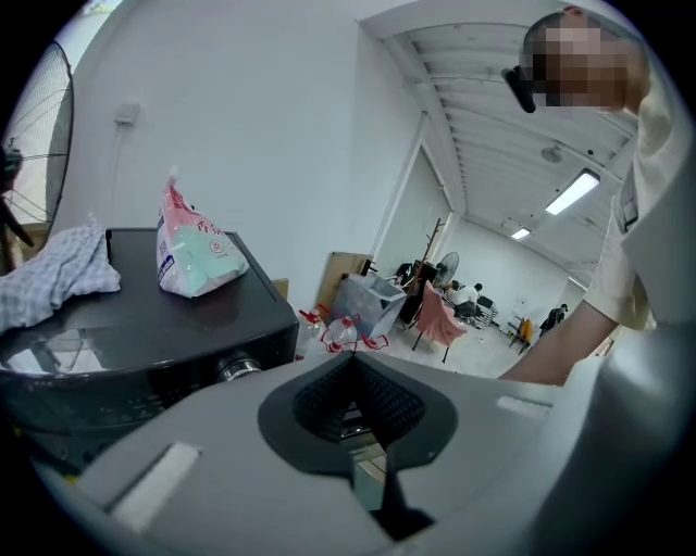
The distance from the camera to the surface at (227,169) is 0.56 meters.
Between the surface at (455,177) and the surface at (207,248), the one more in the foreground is the surface at (207,248).
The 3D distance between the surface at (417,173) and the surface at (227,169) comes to 2.24 meters.
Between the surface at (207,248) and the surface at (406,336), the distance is 2.52 meters.
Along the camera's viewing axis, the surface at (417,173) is 1.96 meters out.
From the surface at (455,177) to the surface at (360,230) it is 2.69 meters.
